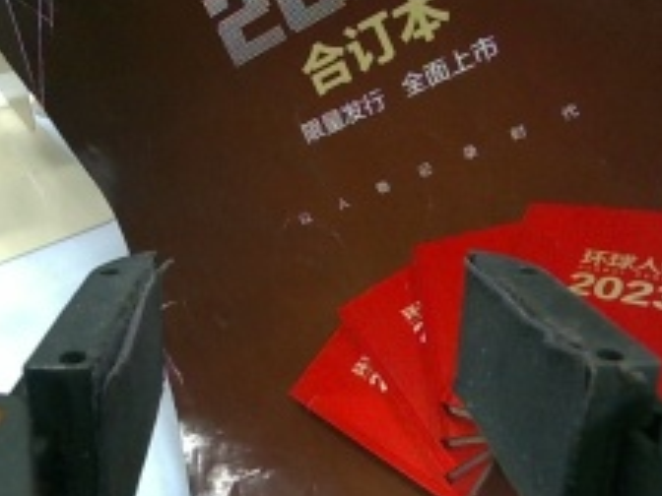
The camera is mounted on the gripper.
Question: depth of the spot at pixel (601, 217) relative to the spot at pixel (554, 323), how much more
Roughly is fine.
Answer: The gap is 10 centimeters.

Question: depth of the spot at pixel (468, 243) relative to the spot at pixel (527, 414), how much more
Roughly is fine.
Answer: The gap is 10 centimeters.

Question: What distance is the magazine cover at (524, 122) from the camera at? Roughly is fine.
Answer: It's 18 centimeters away.

Question: Checking: how far is the spot at pixel (223, 296) from my camera right now? Roughly is fine.
Answer: Approximately 20 centimeters.

Question: depth from camera for the spot at pixel (193, 4)
Roughly is fine.
Answer: It's about 18 centimeters away.

